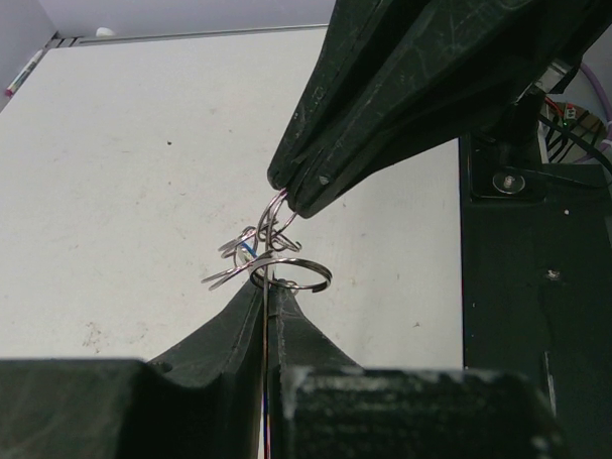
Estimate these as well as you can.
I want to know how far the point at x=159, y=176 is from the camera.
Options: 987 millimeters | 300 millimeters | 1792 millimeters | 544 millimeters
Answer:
544 millimeters
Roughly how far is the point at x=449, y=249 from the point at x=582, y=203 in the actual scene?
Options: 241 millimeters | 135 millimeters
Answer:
135 millimeters
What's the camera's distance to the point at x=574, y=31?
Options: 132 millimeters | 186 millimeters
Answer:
132 millimeters
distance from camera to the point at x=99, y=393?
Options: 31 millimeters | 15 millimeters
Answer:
31 millimeters
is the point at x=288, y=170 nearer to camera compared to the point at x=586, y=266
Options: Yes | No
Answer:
Yes
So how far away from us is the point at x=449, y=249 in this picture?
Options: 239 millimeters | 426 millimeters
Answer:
426 millimeters
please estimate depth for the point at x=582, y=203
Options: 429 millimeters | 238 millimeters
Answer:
429 millimeters
